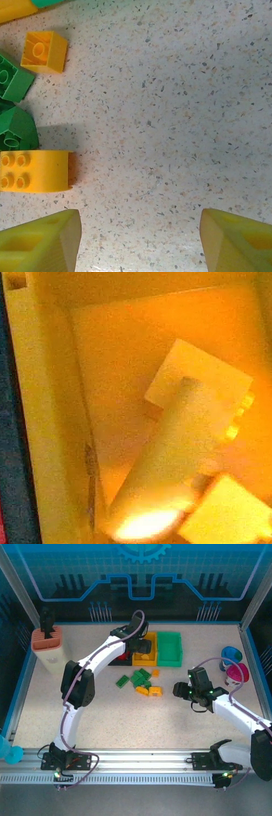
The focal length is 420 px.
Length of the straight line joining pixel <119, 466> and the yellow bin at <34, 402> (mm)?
80 millimetres

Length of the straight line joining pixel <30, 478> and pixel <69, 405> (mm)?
37 millimetres

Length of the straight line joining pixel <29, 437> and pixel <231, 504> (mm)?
84 millimetres

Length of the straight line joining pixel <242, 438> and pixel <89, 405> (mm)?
77 millimetres

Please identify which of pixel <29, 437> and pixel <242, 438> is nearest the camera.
pixel <29, 437>

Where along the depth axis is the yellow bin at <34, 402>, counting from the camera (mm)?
136 millimetres

